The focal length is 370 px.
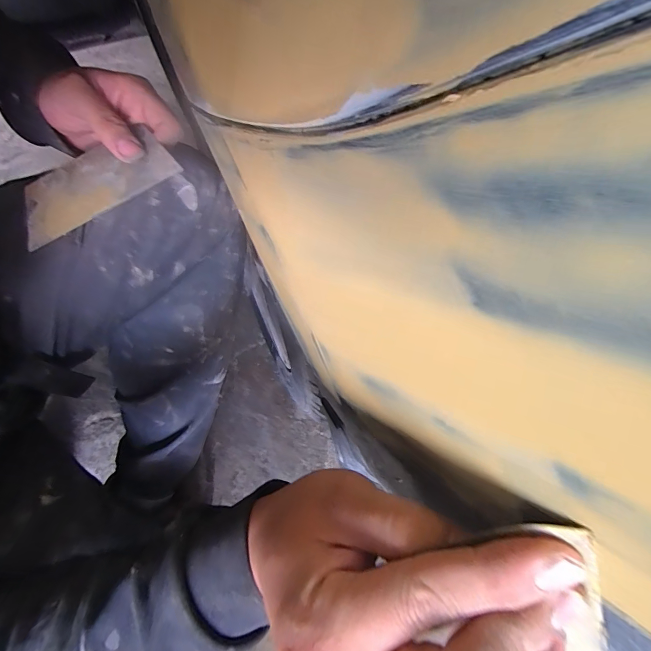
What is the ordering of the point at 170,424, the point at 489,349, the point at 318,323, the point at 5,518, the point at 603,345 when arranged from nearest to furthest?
the point at 603,345, the point at 489,349, the point at 318,323, the point at 5,518, the point at 170,424

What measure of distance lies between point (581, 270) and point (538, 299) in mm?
11

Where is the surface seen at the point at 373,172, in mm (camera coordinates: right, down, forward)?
(12, -38, 93)

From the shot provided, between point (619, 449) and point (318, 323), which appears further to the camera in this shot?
point (318, 323)

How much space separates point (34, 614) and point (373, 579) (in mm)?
228

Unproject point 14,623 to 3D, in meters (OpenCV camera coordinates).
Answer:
(-0.186, 0.178, 0.221)

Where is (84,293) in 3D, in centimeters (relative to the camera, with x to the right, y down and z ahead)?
(-25.2, -3.4, 38.8)

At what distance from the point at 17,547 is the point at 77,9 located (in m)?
1.148

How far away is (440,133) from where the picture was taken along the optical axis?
0.072 meters

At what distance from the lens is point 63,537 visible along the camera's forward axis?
36.1 centimetres

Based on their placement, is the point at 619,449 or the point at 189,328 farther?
the point at 189,328

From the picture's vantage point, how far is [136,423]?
463 millimetres

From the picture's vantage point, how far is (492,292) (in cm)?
8.4

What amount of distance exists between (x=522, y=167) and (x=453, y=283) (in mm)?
34

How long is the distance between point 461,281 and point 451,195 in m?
0.022

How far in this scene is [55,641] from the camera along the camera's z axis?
205 mm

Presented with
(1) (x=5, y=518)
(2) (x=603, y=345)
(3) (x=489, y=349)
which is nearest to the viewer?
(2) (x=603, y=345)

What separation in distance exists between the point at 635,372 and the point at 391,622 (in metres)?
0.110

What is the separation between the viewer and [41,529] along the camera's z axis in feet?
1.175

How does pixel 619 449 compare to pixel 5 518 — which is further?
pixel 5 518

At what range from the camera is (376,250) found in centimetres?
11.0

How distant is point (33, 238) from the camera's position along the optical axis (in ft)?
1.007

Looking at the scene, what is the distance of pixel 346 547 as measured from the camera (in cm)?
15.2
